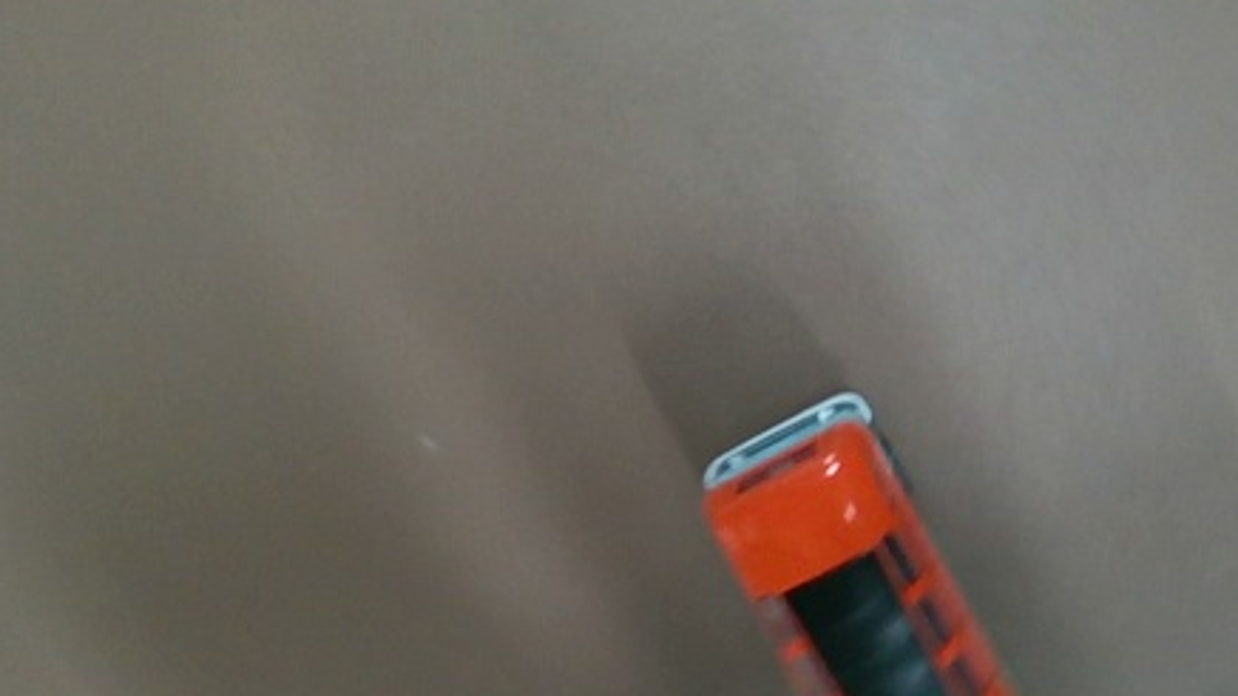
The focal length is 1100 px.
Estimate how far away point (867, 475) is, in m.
0.269
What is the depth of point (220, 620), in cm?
34.6
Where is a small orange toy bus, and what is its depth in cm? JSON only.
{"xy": [890, 660], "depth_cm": 26.9}
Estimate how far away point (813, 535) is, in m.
0.266
